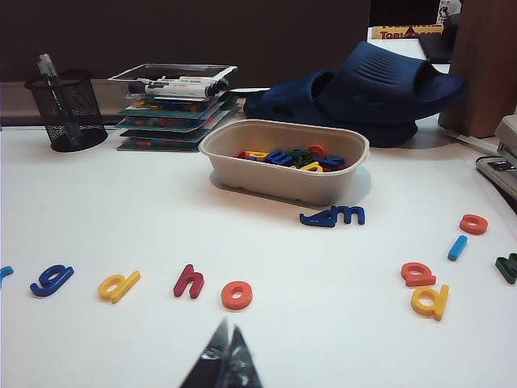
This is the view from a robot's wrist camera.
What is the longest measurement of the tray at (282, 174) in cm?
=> 16.5 centimeters
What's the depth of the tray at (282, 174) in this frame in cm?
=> 37.2 centimeters
